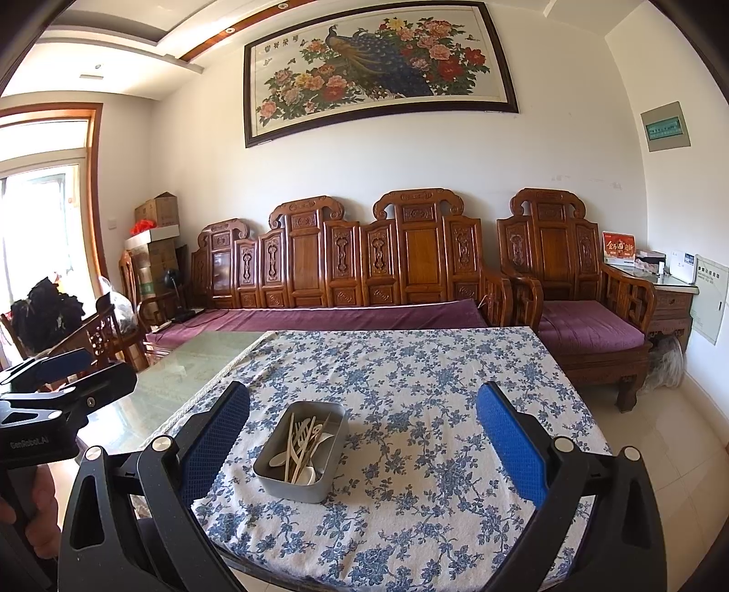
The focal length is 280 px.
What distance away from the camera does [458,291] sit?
4.978ft

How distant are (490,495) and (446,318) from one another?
1.01 meters

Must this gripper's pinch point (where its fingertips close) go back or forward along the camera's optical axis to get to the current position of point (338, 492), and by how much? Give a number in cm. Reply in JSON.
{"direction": "forward", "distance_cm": 25.4}

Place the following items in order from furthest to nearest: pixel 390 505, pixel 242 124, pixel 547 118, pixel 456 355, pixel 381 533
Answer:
1. pixel 242 124
2. pixel 547 118
3. pixel 456 355
4. pixel 390 505
5. pixel 381 533

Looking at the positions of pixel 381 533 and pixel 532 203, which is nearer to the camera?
pixel 381 533

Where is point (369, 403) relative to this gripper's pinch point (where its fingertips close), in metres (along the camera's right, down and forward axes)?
(0.015, 0.182, 0.484)

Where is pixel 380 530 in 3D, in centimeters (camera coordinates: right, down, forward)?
(2.5, 31.9, 30.8)

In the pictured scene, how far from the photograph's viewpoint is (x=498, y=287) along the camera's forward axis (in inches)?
40.72

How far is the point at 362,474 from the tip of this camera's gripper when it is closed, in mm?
382

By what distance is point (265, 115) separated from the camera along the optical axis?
60.96 inches

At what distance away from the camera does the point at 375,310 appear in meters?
1.52

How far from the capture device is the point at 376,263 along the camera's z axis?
5.321ft

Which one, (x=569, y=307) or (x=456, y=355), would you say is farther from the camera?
(x=569, y=307)

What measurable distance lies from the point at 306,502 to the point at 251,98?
2.29 meters

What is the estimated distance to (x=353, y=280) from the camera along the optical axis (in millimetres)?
1663

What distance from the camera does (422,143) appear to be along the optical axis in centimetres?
143.6

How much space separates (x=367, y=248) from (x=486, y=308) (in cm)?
75.9

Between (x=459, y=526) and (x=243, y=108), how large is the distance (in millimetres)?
2418

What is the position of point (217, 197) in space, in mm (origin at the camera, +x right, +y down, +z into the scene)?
(-1123, -850, 1837)

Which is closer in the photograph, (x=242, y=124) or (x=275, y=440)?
(x=275, y=440)

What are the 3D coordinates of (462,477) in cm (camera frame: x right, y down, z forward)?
(16.4, 28.0, 38.0)

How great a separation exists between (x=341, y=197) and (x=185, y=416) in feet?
4.85

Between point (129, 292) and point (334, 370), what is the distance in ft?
6.40

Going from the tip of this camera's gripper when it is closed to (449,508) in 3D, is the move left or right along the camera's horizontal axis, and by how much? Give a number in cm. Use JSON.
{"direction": "right", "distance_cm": 12.9}

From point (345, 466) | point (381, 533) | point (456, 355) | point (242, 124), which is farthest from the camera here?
point (242, 124)

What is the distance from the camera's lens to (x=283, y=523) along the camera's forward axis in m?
0.32

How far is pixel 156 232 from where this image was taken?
1.68 metres
